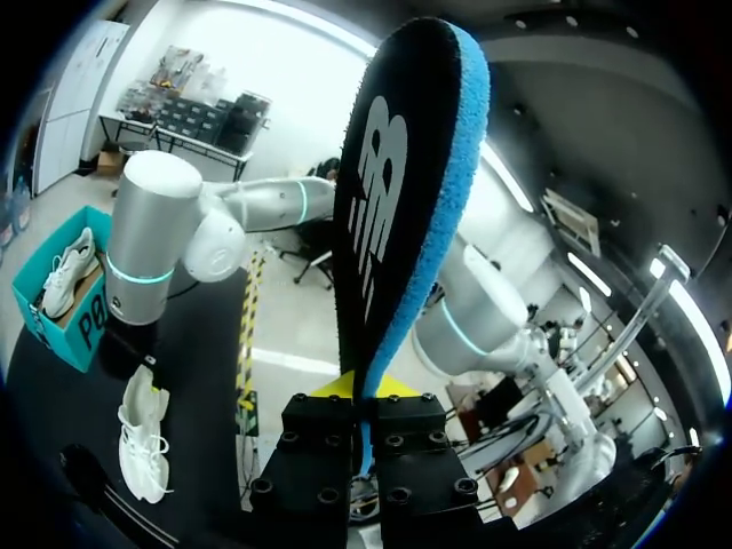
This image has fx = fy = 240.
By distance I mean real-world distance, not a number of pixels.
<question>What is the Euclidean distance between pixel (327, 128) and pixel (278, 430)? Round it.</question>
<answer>Looks like 3.0 metres.</answer>
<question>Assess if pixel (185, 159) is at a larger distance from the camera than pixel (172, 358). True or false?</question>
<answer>true</answer>
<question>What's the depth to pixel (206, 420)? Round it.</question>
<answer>The camera is 0.4 metres from pixel (206, 420).</answer>
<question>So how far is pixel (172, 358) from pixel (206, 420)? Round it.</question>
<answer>They're about 0.2 metres apart.</answer>
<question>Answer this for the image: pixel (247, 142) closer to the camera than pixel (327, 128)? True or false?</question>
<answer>true</answer>
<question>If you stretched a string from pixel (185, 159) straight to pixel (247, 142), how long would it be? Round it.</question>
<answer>It's about 1.1 metres.</answer>
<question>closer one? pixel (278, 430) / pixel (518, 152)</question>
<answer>Looks like pixel (278, 430).</answer>
